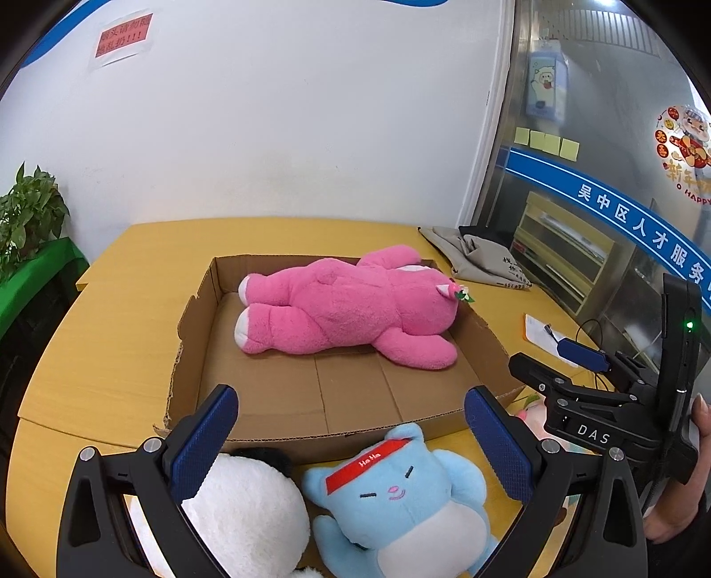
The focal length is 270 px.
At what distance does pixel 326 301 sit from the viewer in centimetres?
37.6

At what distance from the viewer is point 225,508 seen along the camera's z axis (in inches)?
5.52

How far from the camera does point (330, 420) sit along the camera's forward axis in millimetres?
326

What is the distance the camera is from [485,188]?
98.5 cm

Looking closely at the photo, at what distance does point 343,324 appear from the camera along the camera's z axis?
1.250 feet

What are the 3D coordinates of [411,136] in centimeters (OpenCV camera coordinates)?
(21.1, -60.4, 82.1)

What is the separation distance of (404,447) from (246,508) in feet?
0.496

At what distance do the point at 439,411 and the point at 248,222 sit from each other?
77.6 centimetres

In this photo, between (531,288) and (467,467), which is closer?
(467,467)

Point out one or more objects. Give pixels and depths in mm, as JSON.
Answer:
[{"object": "big pink plush bear", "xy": [347, 307], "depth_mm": 380}, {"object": "red headband", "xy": [367, 465], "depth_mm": 218}, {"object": "shallow cardboard box", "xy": [276, 396], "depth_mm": 340}]

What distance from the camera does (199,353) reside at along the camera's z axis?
344mm

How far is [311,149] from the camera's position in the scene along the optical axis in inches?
30.64

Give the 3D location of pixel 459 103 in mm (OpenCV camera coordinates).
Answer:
(404, -764, 761)

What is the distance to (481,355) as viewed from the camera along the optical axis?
0.422m

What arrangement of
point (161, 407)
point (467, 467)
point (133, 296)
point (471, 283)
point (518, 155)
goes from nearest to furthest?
point (467, 467), point (161, 407), point (133, 296), point (471, 283), point (518, 155)

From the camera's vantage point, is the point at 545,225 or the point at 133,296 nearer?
the point at 133,296

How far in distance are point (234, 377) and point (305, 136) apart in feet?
2.475

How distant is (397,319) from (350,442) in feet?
0.703
